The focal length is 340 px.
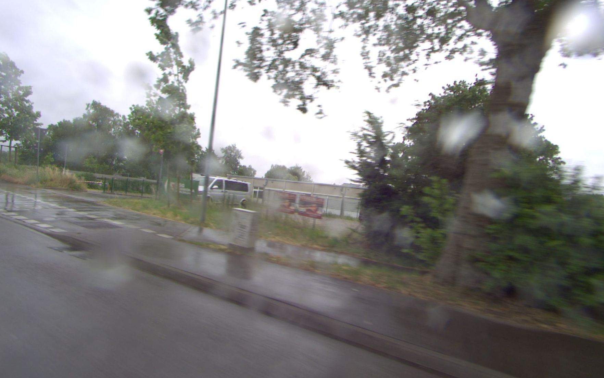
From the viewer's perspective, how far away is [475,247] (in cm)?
569

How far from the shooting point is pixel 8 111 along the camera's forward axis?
81.2 feet

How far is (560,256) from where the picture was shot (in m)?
4.84

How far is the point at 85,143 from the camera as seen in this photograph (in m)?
68.6

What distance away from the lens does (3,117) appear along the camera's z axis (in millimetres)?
25772

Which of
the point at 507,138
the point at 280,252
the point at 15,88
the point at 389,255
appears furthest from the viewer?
the point at 15,88

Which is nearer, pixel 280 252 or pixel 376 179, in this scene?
pixel 280 252

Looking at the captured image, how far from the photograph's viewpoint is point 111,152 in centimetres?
7140

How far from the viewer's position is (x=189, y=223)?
39.2 feet

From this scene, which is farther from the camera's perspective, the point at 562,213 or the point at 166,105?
the point at 166,105

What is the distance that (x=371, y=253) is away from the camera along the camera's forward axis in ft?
37.1

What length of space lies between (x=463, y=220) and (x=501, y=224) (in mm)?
604

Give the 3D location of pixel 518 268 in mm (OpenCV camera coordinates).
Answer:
(3429, 1215, 5187)

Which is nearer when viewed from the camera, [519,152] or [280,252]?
[519,152]

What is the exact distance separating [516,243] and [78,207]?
45.1ft

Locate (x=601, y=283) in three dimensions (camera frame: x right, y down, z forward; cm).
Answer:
(422, 128, 457)

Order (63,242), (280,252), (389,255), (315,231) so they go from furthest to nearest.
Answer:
1. (315,231)
2. (389,255)
3. (280,252)
4. (63,242)

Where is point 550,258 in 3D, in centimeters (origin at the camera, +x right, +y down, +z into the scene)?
(380, 103, 501)

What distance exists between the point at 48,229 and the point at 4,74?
25.7 metres

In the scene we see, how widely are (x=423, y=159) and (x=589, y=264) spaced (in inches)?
219

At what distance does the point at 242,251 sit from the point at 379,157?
21.2ft

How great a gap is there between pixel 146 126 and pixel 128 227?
212 inches

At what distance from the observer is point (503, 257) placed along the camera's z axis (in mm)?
5358
